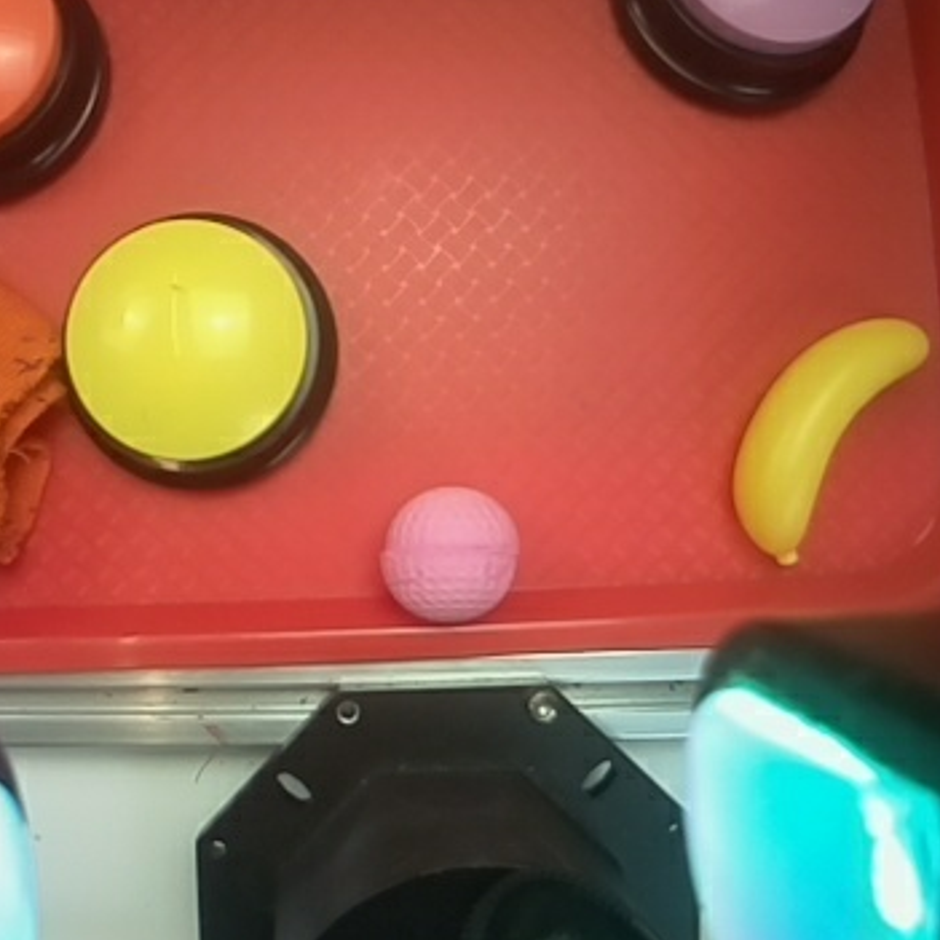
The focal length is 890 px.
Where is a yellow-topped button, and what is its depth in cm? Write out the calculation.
Position in the image: (194, 349)
Opposite edges: (199, 215), (199, 488)
Size in the image = 488 - 215 = 273 px
True size ≈ 8.1 cm
Distance from the camera = focal length * true size / size in the image = 890 * 8.1 / 273 = 26.4 cm
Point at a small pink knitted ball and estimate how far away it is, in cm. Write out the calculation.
Position in the image: (453, 558)
Opposite edges: (381, 557), (518, 557)
Size in the image = 518 - 381 = 137 px
True size ≈ 4.0 cm
Distance from the camera = focal length * true size / size in the image = 890 * 4.0 / 137 = 26.0 cm
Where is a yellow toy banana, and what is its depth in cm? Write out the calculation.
Position in the image: (820, 435)
Opposite edges: (746, 530), (882, 318)
Size in the image = sqrt((882 - 746)^2 + (530 - 318)^2) = 252 px
True size ≈ 8.1 cm
Distance from the camera = focal length * true size / size in the image = 890 * 8.1 / 252 = 28.6 cm
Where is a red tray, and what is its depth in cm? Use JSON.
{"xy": [467, 170], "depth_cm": 29.1}
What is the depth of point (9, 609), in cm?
28.1
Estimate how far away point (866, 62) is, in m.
0.296
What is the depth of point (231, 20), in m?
0.291
